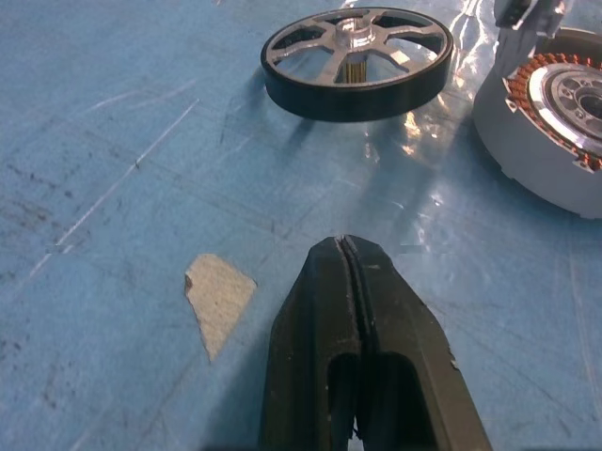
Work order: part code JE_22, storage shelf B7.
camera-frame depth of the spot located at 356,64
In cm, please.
16.5 cm.
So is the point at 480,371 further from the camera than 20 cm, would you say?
No.
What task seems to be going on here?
A gripper seems to be about to handle or assemble motor parts.
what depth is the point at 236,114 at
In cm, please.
17.1 cm.
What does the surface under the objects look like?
It is a blue, scuffed surface with scratches and a bare tan patch.
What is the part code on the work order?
The part code is JE_22.
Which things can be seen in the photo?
There is a spoked wheel-like part with a dark rim, a grey round part with copper-coloured windings, and a dark gripper.
